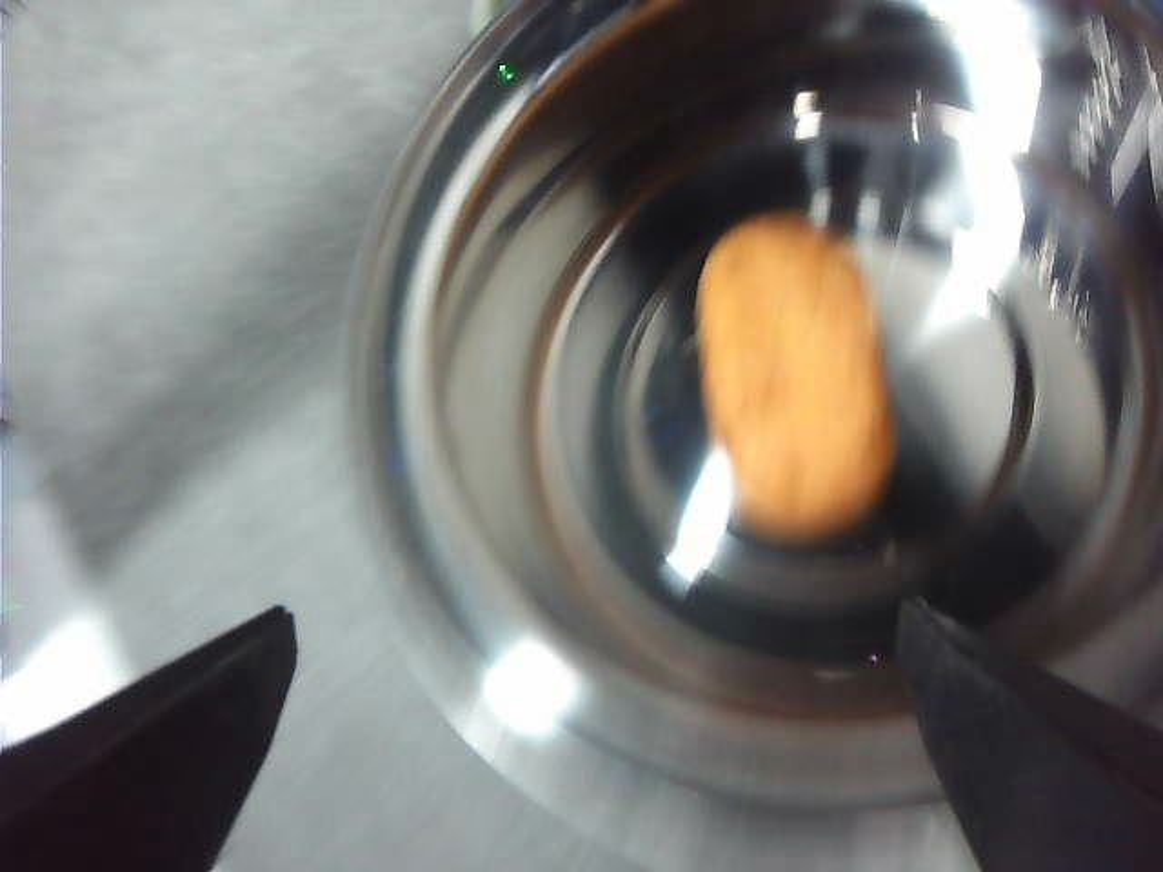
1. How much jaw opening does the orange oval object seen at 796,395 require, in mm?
About 51 mm.
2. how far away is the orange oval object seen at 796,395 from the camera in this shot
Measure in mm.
Roughly 223 mm from the viewpoint.
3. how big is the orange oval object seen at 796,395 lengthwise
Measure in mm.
99 mm, roughly.
